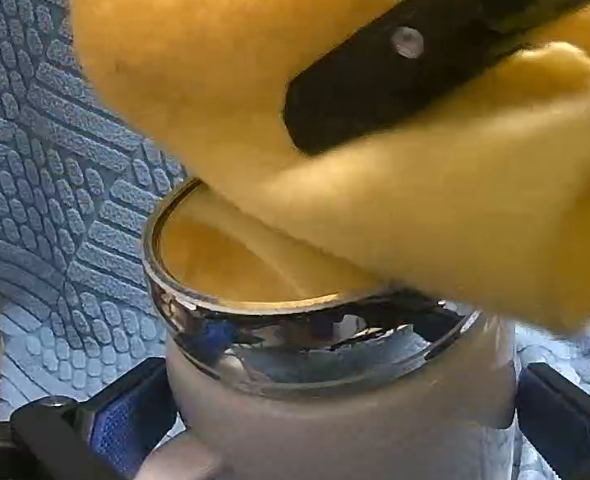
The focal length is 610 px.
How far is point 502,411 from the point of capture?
0.393 ft

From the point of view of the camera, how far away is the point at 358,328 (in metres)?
0.10

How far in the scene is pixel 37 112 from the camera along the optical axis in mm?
272

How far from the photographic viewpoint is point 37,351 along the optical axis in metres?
0.29

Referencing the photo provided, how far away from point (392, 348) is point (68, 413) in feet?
0.19

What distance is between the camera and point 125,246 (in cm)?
29.6

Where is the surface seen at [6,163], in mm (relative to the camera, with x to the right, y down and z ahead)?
(-143, -37, 278)

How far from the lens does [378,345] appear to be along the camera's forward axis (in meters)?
0.10

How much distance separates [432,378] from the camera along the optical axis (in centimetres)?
10.4

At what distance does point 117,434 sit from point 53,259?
206 millimetres

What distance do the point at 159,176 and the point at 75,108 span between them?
0.05 meters

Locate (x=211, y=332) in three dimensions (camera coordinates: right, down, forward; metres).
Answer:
(-0.014, 0.016, 0.103)

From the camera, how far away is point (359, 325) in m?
0.10

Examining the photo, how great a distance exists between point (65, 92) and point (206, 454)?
8.26 inches

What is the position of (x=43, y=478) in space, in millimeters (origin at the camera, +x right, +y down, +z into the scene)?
(-38, 36, 83)

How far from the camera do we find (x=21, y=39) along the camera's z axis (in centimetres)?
25.8
